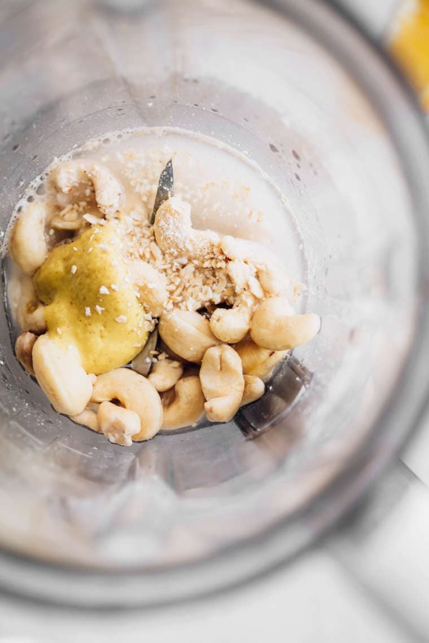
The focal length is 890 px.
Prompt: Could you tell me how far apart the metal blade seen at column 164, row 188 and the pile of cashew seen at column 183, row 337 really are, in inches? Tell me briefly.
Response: 2.1 inches or so.

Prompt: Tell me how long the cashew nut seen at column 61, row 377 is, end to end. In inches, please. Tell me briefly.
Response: 1.0 inches.

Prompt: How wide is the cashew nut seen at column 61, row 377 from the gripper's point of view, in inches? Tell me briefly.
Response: I'd say 0.5 inches.

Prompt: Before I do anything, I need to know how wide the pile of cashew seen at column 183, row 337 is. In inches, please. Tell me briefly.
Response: Just about 3.5 inches.

